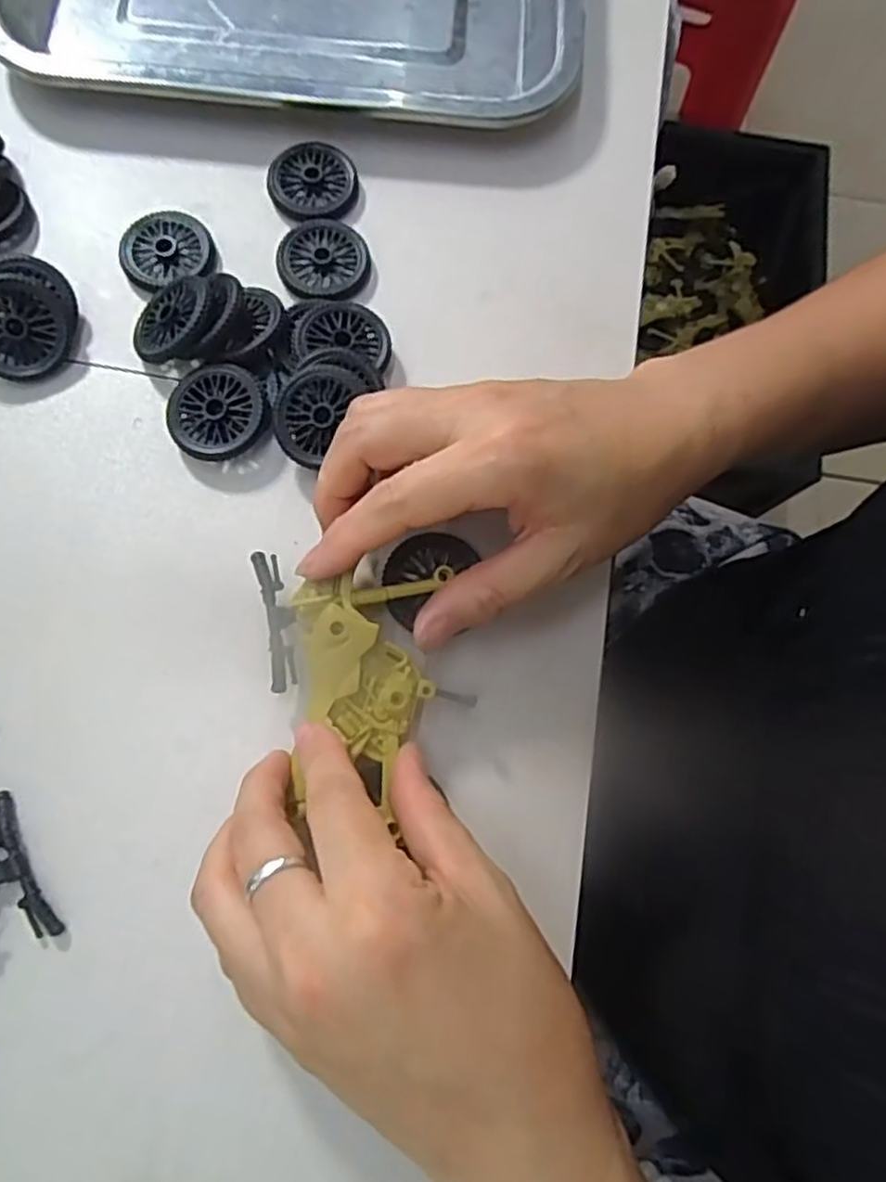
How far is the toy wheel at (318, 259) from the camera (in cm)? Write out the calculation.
Edge pixels: (275, 260), (372, 260)
Actual size ~ 4.0 cm
Size in pixels = 372 - 275 = 97 px
Focal length ~ 730 px
Distance from the camera = focal length * actual size / size in pixels = 730 * 4.0 / 97 = 30.1 cm
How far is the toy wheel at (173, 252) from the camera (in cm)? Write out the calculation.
Edge pixels: (119, 263), (210, 233)
Actual size ~ 4.0 cm
Size in pixels = sqrt((210 - 119)**2 + (263 - 233)**2) = 96 px
Distance from the camera = focal length * actual size / size in pixels = 730 * 4.0 / 96 = 30.4 cm
